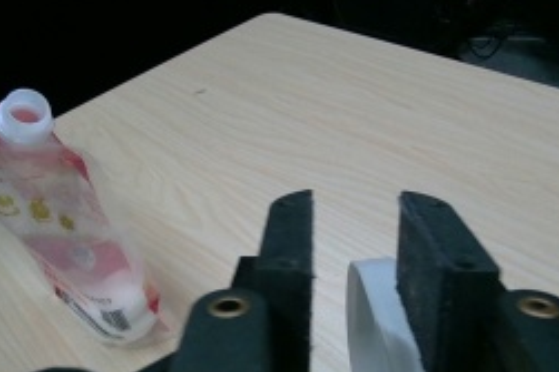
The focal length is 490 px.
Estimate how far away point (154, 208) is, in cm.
43.4
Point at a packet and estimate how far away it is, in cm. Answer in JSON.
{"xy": [43, 183], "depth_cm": 23.7}
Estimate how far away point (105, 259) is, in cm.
26.9
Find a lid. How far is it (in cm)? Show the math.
Position in the image: (23, 121)
Edges: (22, 90), (22, 143)
Span in pixels = 143 - 90 = 53 px
True span ≈ 2.1 cm
Depth = focal length × true span / span in pixels = 490 × 2.1 / 53 = 19.4 cm
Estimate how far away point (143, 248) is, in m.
0.400
